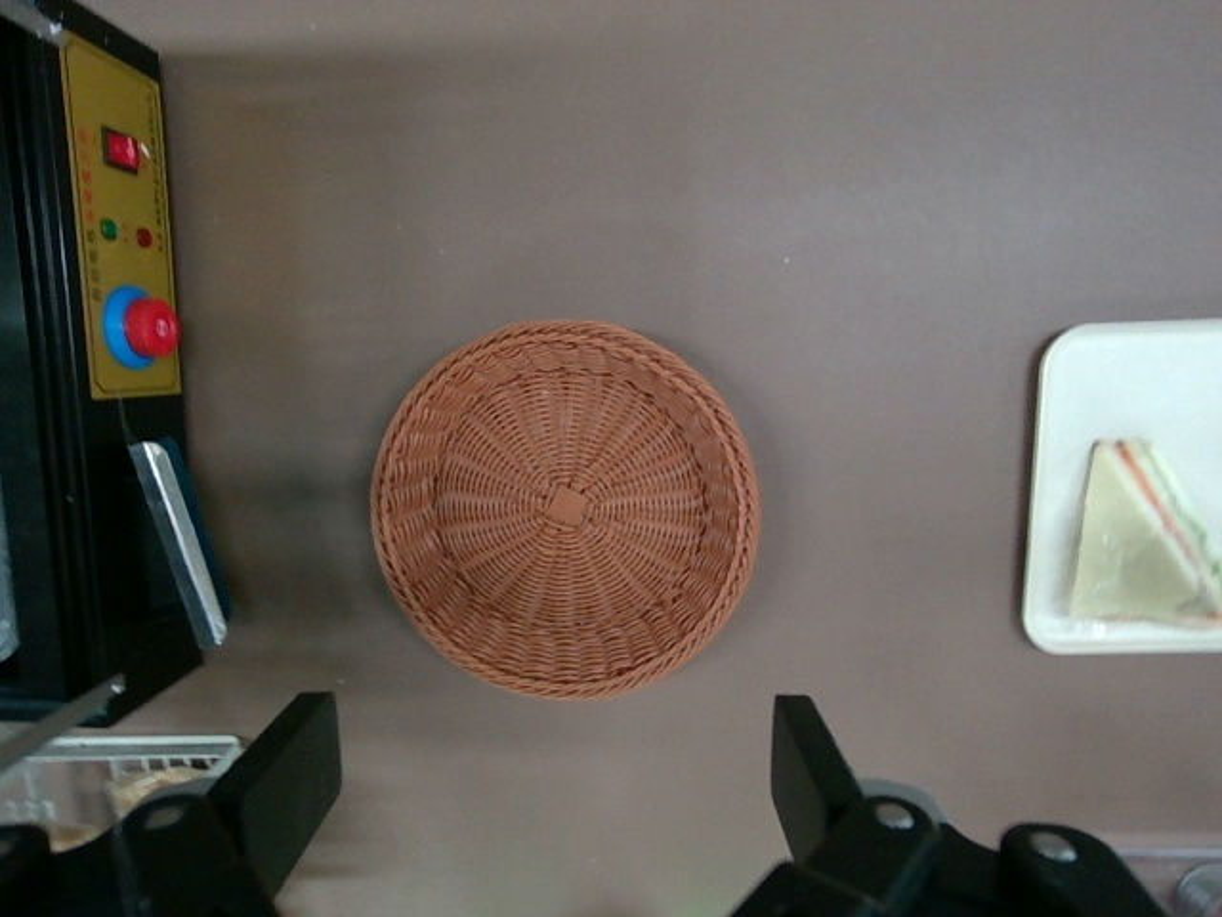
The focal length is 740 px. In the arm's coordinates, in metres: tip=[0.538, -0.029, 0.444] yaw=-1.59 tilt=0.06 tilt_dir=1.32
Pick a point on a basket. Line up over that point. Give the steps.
Basket: pixel (566, 507)
Spot straight below the gripper: (627, 451)
Gap right in the image ≈ -0.049 m
Gap up in the image ≈ -0.045 m
Image right, in the arm's axes = (cos(yaw), sin(yaw)) = (cos(-1.59), sin(-1.59)) = (-0.019, -1.000)
Image up, in the arm's axes = (-sin(yaw), cos(yaw)) = (1.000, -0.019)
Move = gap right * image right + gap up * image up = -0.049 * (-0.019, -1.000) + (-0.045) * (1.000, -0.019) = (-0.044, 0.050) m
Target = tip + move = (0.538, -0.029) + (-0.044, 0.050) = (0.494, 0.021) m
Distance to move = sqrt((-0.044)^2 + 0.050^2) = 0.067 m
Lined up to begin with (within 0.02 m)? 0.067 >= 0.02, so no
